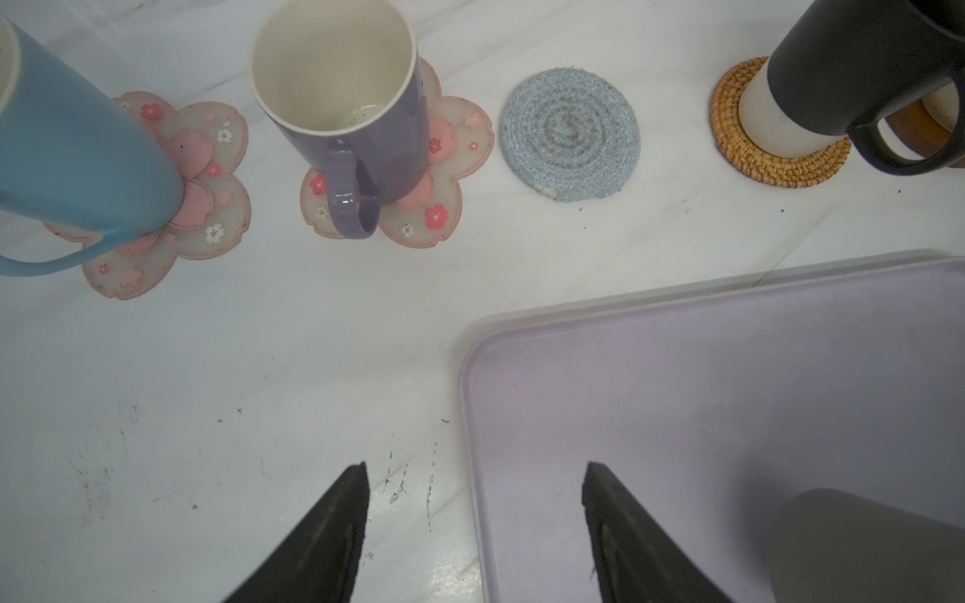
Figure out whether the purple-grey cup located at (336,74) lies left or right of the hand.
left
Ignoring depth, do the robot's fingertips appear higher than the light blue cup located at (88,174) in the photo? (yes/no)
no
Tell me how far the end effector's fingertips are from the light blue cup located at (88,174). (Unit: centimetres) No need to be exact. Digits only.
26
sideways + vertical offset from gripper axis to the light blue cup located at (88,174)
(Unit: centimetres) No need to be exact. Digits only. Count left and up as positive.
[21, 6]
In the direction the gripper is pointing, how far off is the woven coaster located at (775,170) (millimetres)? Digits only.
204
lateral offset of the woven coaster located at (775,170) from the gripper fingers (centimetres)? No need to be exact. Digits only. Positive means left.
-22
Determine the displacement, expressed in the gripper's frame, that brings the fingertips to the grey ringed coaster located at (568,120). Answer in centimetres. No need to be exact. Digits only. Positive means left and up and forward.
[-7, 8, 23]
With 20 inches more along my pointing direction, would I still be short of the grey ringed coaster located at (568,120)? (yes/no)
no
